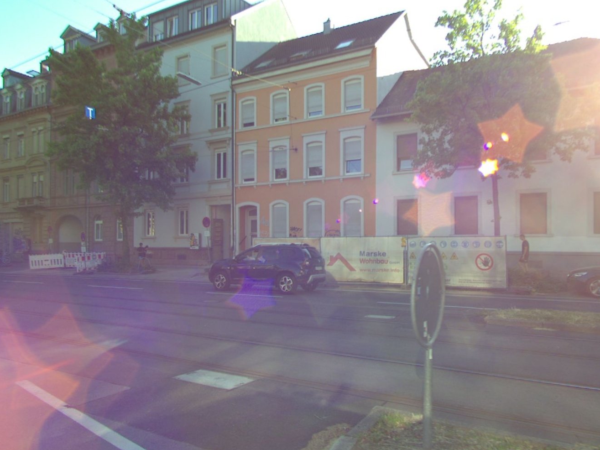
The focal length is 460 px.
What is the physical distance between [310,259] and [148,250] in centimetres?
2068

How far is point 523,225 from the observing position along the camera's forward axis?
20524mm

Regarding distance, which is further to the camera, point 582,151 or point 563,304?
point 582,151

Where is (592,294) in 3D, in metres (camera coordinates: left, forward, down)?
(-9.12, 14.34, 2.11)

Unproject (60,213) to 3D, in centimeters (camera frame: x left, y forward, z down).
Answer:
(1953, 3684, -88)

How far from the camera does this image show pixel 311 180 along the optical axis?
2569 cm

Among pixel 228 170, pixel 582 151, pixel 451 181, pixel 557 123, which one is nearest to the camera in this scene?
pixel 557 123

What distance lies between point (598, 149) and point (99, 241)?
3230 cm

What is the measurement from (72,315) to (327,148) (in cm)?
1776

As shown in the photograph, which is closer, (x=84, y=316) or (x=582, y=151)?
(x=84, y=316)

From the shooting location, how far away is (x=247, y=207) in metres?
28.3

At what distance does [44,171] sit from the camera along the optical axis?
38.0 metres

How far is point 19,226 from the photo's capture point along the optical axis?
40.3 m

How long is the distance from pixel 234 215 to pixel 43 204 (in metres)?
19.8

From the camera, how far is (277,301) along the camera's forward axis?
12.8 metres

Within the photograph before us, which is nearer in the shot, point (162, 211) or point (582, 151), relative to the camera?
point (582, 151)

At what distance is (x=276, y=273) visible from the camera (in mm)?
14742

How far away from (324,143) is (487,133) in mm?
10539

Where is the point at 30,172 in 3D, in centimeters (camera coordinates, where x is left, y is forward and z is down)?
(2331, 3899, -442)

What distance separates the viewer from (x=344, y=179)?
2483cm

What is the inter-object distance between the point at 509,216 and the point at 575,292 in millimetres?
5763

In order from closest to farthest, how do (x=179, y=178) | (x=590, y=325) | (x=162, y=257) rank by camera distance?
(x=590, y=325), (x=179, y=178), (x=162, y=257)

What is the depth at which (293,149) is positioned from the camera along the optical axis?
2643 cm
